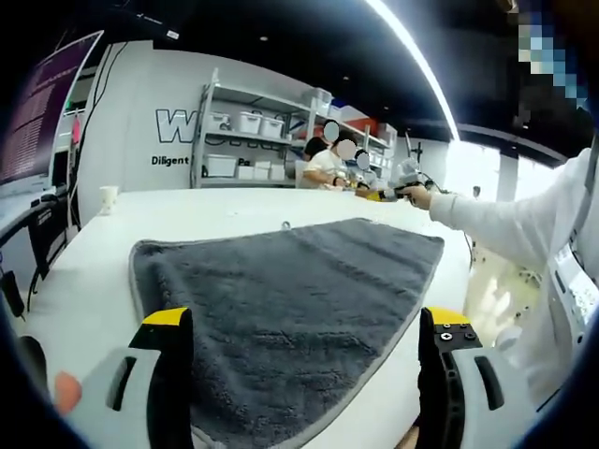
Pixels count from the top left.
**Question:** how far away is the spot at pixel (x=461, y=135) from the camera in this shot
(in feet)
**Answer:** About 12.7 ft.

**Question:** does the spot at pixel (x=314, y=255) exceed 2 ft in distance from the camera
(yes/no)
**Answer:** no

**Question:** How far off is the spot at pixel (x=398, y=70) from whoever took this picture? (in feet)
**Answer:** Its depth is about 7.2 ft.

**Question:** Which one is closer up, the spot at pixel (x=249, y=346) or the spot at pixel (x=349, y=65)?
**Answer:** The spot at pixel (x=249, y=346) is in front.

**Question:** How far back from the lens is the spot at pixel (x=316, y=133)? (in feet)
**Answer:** I'd say 11.0 ft.

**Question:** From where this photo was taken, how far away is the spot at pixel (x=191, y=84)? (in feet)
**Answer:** 6.1 ft or so.

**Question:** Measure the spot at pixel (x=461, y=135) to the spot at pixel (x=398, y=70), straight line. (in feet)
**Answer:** About 11.3 ft apart.

